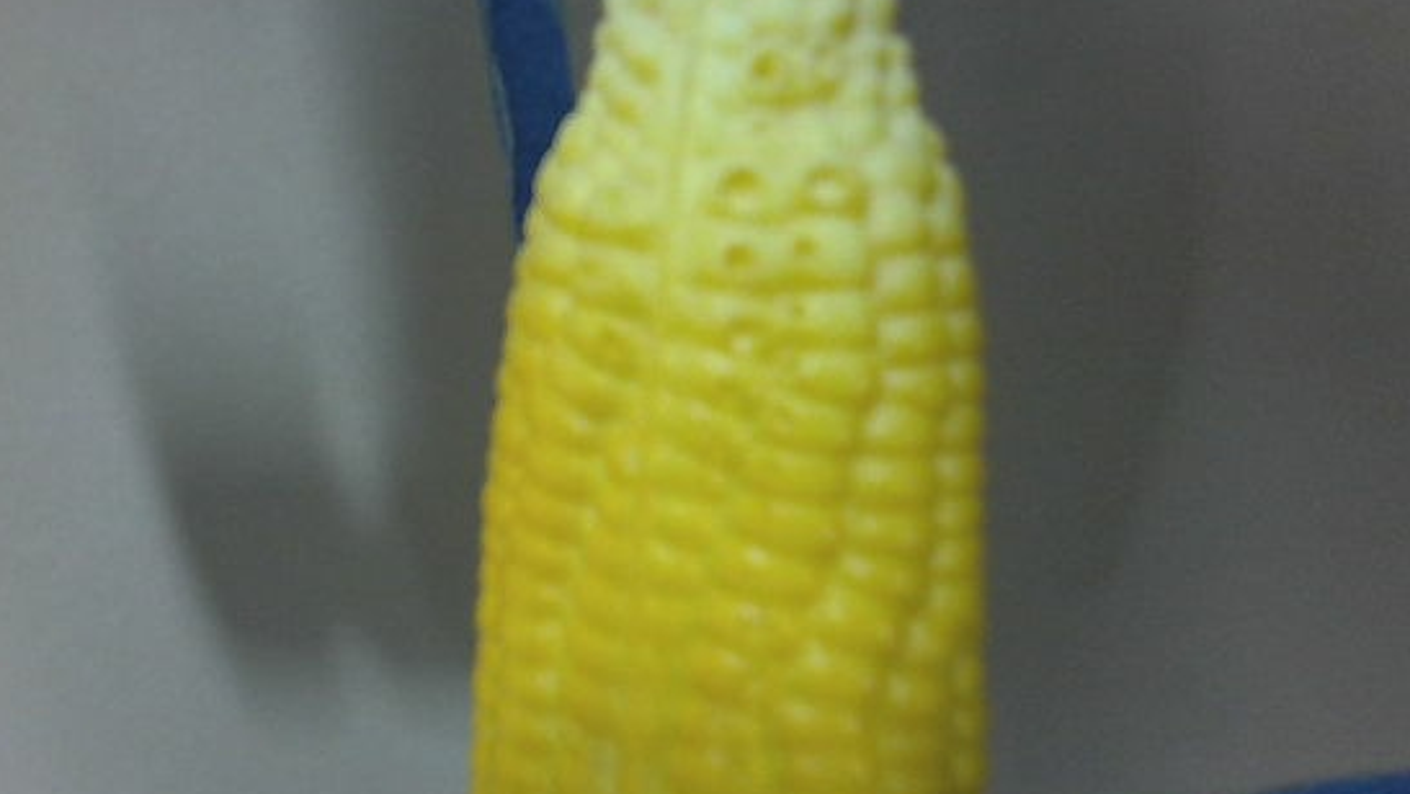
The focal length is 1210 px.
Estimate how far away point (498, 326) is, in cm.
16.4
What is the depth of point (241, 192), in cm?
15.8
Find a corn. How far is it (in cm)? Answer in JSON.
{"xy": [728, 687], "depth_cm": 9.8}
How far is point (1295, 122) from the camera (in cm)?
15.6
